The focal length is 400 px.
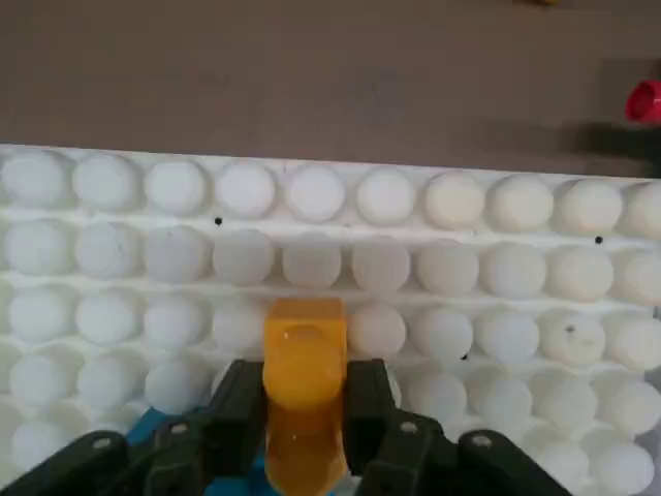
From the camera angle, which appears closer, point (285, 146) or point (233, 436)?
point (233, 436)

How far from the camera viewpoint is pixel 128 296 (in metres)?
0.188

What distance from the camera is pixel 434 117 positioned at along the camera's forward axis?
0.210 m

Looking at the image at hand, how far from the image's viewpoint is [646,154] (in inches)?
8.43

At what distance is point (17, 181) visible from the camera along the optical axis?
0.574 feet

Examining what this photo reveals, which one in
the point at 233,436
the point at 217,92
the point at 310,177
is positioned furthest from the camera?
the point at 217,92

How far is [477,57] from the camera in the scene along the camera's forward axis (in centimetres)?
20.8

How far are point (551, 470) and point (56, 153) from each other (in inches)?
10.98

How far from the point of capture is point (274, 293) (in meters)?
0.193

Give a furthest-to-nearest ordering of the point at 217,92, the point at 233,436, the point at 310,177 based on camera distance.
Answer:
the point at 217,92 → the point at 310,177 → the point at 233,436

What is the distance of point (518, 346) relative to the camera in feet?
0.611

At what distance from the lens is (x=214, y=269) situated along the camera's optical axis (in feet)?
0.631

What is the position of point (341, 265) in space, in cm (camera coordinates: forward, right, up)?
(18.7, 0.4, -0.6)

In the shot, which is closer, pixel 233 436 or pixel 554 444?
pixel 233 436

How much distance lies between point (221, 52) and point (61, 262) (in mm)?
130

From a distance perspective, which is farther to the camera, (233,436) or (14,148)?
(14,148)

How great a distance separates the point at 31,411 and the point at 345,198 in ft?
0.621

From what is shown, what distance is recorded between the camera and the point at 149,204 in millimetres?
188

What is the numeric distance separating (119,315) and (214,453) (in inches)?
4.20

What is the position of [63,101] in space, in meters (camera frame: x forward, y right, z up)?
(0.208, -0.142, 0.079)

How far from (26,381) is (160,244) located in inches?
3.67

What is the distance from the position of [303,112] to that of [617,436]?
228 millimetres

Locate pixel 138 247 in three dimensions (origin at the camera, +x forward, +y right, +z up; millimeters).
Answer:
(186, -91, 2)
